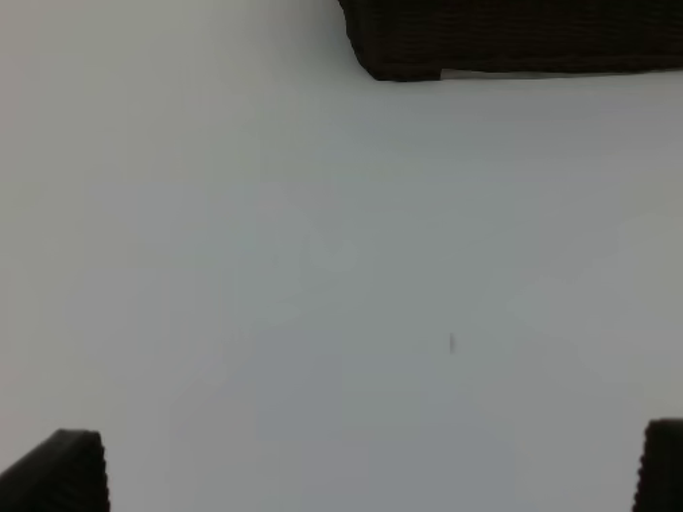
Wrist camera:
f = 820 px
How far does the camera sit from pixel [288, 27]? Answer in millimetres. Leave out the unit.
573
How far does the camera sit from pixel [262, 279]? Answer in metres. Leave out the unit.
0.456
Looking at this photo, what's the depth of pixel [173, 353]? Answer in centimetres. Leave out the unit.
43.1
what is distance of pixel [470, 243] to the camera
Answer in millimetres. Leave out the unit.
468
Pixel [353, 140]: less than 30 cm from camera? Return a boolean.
false
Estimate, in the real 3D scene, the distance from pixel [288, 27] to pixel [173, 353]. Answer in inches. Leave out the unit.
10.2
